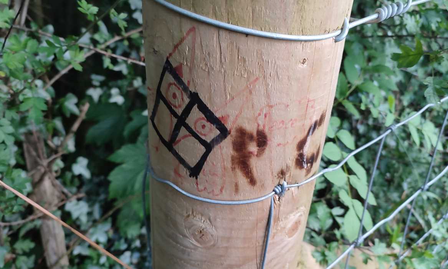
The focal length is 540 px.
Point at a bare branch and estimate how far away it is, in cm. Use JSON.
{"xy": [73, 128], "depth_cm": 62.2}
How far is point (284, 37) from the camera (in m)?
0.30
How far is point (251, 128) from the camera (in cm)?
31.8
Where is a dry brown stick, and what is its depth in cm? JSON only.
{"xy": [83, 45], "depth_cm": 51.8}
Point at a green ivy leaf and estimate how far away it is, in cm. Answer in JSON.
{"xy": [127, 170], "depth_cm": 58.0}
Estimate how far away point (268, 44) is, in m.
0.30
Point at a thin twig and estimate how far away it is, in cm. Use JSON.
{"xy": [90, 54], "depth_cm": 57.0}
